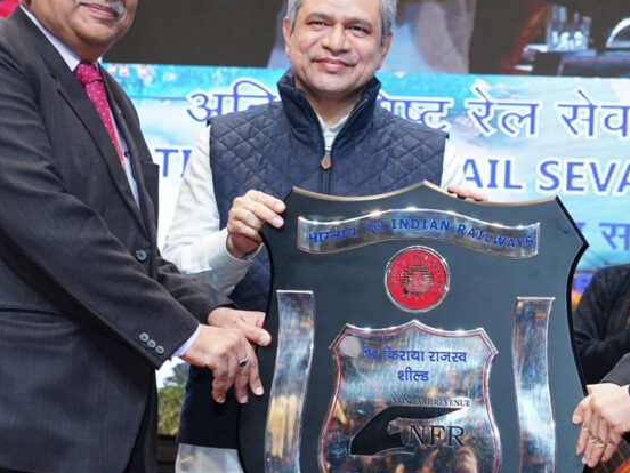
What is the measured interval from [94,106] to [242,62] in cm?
216

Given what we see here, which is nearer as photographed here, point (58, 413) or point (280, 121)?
point (58, 413)

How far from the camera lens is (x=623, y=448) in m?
3.20

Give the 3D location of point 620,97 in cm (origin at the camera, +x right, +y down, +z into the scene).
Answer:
(104, -47, 433)

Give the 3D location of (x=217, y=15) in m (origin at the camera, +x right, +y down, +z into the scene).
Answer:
(-0.34, -0.76, 4.49)

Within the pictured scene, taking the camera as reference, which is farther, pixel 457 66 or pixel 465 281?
pixel 457 66

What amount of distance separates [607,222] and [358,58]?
2057mm

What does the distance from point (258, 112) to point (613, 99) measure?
2025 mm

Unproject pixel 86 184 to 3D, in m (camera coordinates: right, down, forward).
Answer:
(-0.40, -0.09, 2.27)

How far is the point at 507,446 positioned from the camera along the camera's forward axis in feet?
7.04

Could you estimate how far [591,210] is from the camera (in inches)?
171

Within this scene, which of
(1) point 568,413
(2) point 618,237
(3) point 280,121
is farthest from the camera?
(2) point 618,237

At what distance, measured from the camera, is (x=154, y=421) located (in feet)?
7.75

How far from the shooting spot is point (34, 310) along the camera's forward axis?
2.18m

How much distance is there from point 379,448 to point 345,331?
21 cm

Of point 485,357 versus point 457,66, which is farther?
point 457,66

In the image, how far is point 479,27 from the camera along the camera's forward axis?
439 centimetres

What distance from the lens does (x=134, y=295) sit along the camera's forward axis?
2.17 meters

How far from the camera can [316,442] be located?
7.23 ft

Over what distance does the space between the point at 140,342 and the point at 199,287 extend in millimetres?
291

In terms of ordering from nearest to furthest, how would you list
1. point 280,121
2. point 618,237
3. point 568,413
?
point 568,413 → point 280,121 → point 618,237

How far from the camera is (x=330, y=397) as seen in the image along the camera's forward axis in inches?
87.1

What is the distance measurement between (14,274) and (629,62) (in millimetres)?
2741
